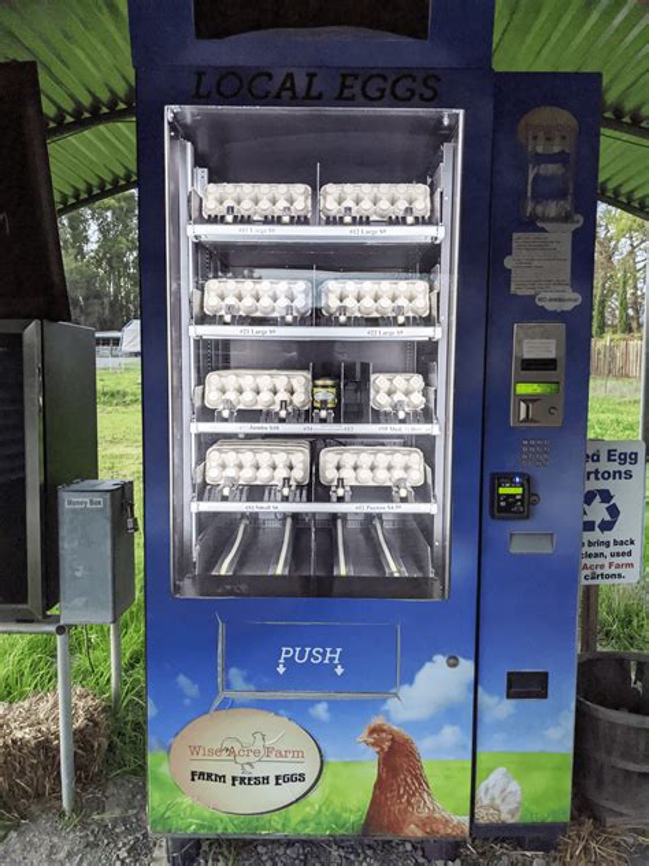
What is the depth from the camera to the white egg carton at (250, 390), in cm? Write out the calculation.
Opposite edges: (203, 390), (311, 391)
Real span across the line of sight ~ 38.6 cm
Span in pixels = sqrt((311 - 203)**2 + (391 - 390)**2) = 108 px
Focal length ~ 670 px
Depth = focal length * real span / span in pixels = 670 * 38.6 / 108 = 239.5 cm
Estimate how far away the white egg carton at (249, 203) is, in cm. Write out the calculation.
Opposite edges: (201, 203), (312, 203)
Real span across the line of sight ~ 38.2 cm
Span in pixels = 312 - 201 = 111 px
Depth = focal length * real span / span in pixels = 670 * 38.2 / 111 = 230.6 cm
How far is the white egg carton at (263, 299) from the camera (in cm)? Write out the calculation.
Opposite edges: (201, 298), (312, 299)
Real span across the line of sight ~ 38.7 cm
Span in pixels = sqrt((312 - 201)**2 + (299 - 298)**2) = 111 px
Depth = focal length * real span / span in pixels = 670 * 38.7 / 111 = 233.6 cm
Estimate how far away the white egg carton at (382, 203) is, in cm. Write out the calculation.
Opposite edges: (318, 203), (431, 203)
Real span across the line of sight ~ 39.2 cm
Span in pixels = 431 - 318 = 113 px
Depth = focal length * real span / span in pixels = 670 * 39.2 / 113 = 232.4 cm
